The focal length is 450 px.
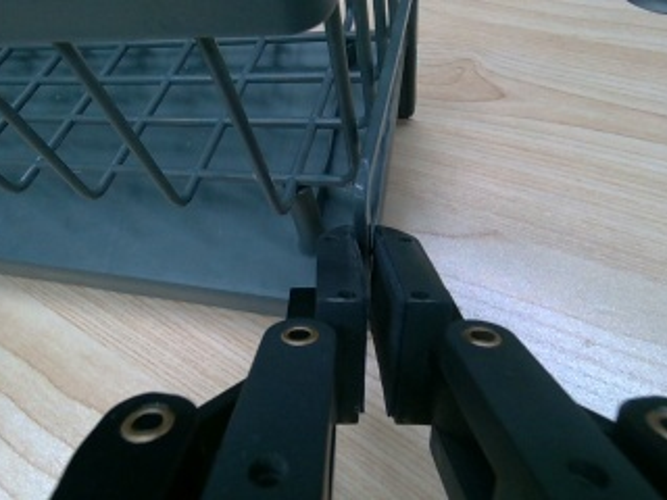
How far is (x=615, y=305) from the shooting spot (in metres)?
0.133

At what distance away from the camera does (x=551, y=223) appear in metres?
0.149

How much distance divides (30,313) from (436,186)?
0.157 m

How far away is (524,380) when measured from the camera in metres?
0.061

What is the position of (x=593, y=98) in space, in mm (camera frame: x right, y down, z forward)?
(98, -57, 171)

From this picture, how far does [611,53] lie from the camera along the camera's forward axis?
0.181 meters

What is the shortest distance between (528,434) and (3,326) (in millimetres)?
185

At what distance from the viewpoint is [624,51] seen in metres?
0.181

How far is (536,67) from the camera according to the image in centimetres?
18.4

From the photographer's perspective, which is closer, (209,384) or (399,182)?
(209,384)

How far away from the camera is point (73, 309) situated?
6.45 inches

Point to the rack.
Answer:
(126, 126)

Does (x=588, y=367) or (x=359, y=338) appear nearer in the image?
(x=359, y=338)

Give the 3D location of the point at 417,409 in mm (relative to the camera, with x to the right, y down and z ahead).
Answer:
(15, 28, 79)

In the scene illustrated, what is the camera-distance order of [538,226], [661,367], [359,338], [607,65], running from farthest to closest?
1. [607,65]
2. [538,226]
3. [661,367]
4. [359,338]

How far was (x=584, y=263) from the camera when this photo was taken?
0.462 feet

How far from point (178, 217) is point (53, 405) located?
0.243ft

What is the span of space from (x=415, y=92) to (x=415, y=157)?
0.025m
